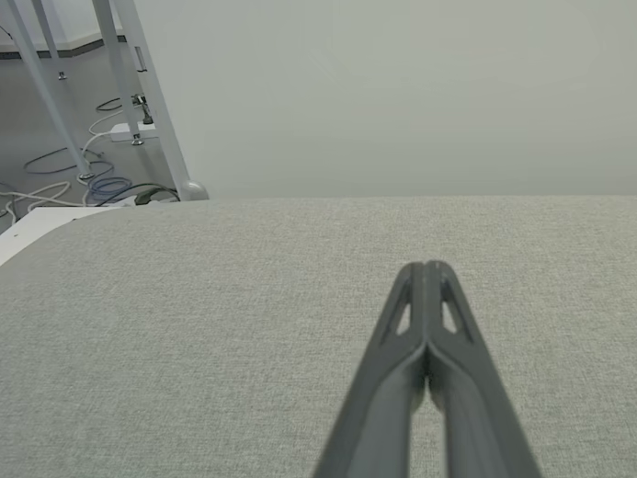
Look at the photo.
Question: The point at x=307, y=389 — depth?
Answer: 0.272 m

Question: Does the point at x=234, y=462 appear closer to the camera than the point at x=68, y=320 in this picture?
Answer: Yes

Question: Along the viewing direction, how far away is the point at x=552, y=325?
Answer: 0.274 m

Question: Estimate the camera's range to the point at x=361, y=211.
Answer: 0.445 m

